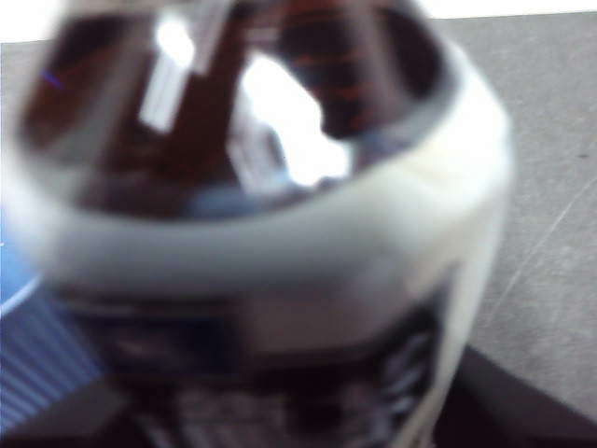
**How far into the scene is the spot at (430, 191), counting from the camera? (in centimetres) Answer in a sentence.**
Seen from the camera, the spot at (430, 191) lies at a depth of 44.2cm.

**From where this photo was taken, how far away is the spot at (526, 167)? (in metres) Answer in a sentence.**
The range from the camera to the spot at (526, 167) is 0.296m.

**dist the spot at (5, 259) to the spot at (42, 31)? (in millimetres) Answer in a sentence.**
In the real scene, the spot at (5, 259) and the spot at (42, 31) are separated by 534mm, point to point.

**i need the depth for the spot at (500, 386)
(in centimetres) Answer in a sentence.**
The spot at (500, 386) sits 8.0cm from the camera.

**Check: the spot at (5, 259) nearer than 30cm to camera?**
Yes

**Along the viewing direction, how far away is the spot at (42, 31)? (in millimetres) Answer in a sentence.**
The estimated depth of the spot at (42, 31) from the camera is 588mm.

